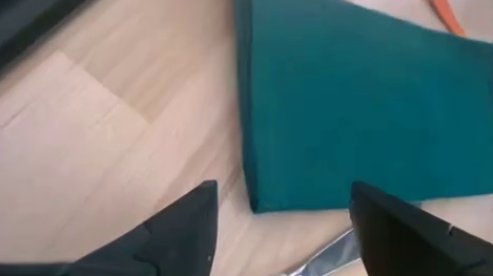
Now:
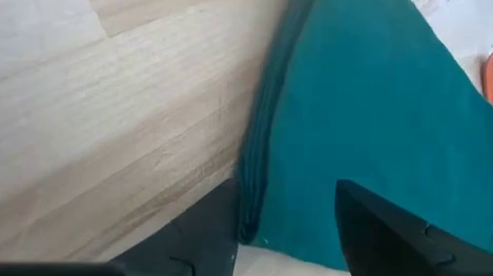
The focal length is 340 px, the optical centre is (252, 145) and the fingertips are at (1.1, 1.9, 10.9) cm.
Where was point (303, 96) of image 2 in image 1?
[269, 100]
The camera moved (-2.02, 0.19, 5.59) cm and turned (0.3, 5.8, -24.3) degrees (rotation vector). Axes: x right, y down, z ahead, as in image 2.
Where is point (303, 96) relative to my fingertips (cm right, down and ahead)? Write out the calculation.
Match in image 1: (269, 100)
Lens distortion: small
Without the rotation = (269, 100) rotated by (-0.3, -5.8, 24.3) degrees = (252, 106)
Disparity in x = 252 - 303 = -51 px
Pixels from centre = 252 - 252 = 0 px
Depth = (focal length · move right - pixels from centre · move ahead) / disparity = (340 · (-2.02) - 0 · 5.59) / (-51) = (-686.8 - 0) / (-51) = -686.8 / (-51) = 13.5 cm
Right of the camera = (x - centre x) · depth / focal length = (303 - 252) · 13.5 / 340 = 2.0 cm
Down from the camera = (y - centre y) · depth / focal length = (96 - 145) · 13.5 / 340 = -1.9 cm
Offset = (right, down, depth) - fingertips = (2.0, -1.9, 13.5) - (1.1, 1.9, 10.9) = (0.9, -3.8, 2.6) cm
Between the fingers? no
